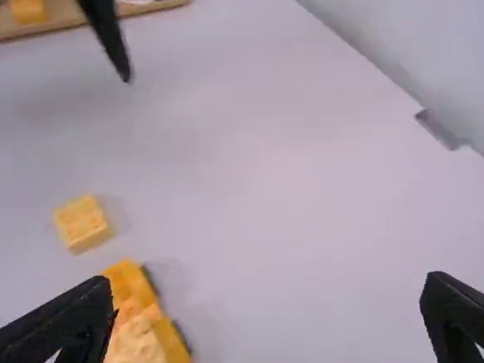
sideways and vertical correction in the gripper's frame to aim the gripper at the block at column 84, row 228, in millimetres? left by 144; down by 76
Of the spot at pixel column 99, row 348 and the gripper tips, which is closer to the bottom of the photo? the spot at pixel column 99, row 348
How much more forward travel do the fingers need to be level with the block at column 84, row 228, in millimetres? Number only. 138
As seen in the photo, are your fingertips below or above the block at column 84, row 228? below
